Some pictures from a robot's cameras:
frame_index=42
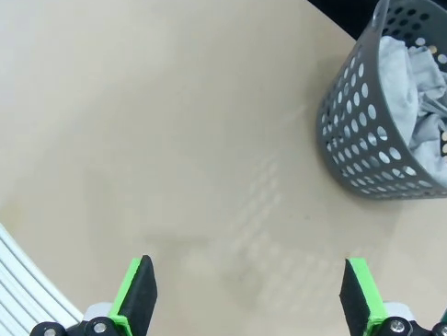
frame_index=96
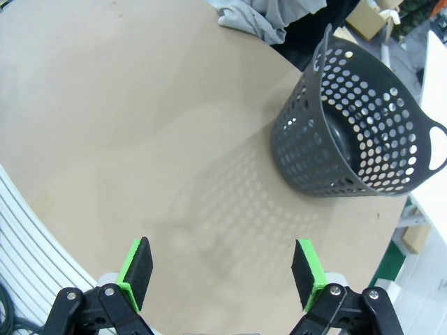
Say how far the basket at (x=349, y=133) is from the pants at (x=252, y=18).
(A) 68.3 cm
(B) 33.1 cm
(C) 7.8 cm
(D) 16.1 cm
B
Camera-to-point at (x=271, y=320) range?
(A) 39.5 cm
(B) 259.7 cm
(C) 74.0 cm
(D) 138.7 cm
A
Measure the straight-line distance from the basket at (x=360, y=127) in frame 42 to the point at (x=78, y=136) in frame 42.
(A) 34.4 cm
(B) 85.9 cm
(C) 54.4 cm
A
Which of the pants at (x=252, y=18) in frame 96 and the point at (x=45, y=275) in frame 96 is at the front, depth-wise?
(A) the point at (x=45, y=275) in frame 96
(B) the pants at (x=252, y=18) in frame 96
A
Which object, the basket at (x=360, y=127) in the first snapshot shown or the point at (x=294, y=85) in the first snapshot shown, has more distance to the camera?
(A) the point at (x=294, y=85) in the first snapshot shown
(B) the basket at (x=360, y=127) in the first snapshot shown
A
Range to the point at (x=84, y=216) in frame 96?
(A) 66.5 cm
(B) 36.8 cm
B
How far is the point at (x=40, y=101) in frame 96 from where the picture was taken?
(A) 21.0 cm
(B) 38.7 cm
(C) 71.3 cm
B
